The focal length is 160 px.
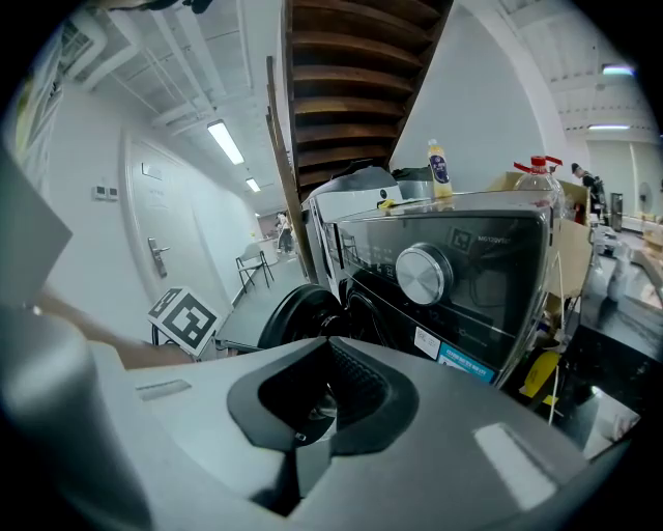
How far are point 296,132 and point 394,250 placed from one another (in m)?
1.50

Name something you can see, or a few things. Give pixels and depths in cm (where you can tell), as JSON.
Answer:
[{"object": "open door", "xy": [294, 317]}, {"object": "knob", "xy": [423, 273], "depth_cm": 13.5}]

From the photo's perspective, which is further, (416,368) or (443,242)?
(443,242)

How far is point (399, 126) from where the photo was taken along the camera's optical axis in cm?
126.1

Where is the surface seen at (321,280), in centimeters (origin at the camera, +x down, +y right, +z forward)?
(14.1, -6.5, 124.4)

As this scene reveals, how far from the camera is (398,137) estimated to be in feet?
4.43

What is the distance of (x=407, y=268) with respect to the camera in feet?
0.50

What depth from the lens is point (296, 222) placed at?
1761mm

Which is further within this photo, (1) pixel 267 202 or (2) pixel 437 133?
(1) pixel 267 202

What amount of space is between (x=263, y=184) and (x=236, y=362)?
469.5 cm

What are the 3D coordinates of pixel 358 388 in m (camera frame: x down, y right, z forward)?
(0.070, 0.016, 0.073)

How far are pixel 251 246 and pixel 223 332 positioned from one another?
1.63m

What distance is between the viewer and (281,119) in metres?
1.33

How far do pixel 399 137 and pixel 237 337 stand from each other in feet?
8.93

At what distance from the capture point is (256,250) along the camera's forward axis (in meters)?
2.67

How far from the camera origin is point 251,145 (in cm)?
220.2

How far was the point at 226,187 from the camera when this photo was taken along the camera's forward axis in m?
2.88
